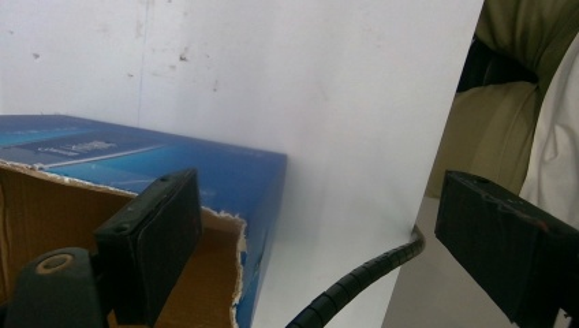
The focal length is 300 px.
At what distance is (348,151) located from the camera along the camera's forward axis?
287 mm

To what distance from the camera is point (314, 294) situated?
1.055 feet

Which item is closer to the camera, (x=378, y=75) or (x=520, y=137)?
(x=378, y=75)

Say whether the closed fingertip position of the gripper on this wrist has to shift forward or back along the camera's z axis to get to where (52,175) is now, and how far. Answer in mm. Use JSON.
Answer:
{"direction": "forward", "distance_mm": 28}

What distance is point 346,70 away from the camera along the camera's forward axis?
272mm

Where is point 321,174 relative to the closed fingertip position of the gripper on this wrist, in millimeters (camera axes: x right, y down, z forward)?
(22, 4, 181)

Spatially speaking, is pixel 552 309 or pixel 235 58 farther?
pixel 235 58

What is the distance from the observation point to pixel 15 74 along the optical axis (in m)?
0.30

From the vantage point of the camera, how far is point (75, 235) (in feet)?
0.77

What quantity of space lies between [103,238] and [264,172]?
0.526 ft

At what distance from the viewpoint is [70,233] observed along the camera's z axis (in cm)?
22.8

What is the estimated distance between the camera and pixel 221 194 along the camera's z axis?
16.1cm

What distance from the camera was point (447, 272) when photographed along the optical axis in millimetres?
1004

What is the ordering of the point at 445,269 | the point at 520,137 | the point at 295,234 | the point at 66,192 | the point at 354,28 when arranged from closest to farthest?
1. the point at 66,192
2. the point at 354,28
3. the point at 295,234
4. the point at 520,137
5. the point at 445,269

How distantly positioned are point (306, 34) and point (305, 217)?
0.580ft

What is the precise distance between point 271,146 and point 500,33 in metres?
0.35

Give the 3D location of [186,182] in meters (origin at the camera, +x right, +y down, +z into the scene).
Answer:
(-0.031, 0.006, 0.089)

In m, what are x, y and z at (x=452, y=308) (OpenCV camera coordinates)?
(0.579, 0.508, 1.032)

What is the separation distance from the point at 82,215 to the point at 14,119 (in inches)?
3.74

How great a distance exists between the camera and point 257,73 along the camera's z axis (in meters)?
0.28

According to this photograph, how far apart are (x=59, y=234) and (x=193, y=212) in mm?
191

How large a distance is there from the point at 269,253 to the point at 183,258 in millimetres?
236

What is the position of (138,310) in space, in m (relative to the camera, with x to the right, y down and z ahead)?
(-0.034, 0.034, 0.067)

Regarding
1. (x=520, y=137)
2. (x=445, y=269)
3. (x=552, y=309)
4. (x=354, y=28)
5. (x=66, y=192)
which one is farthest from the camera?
(x=445, y=269)

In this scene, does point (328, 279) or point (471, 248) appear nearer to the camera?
point (471, 248)

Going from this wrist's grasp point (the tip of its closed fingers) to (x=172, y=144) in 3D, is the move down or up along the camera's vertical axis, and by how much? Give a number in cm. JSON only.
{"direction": "up", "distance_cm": 2.4}

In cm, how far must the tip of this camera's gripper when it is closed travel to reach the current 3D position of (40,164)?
14.2
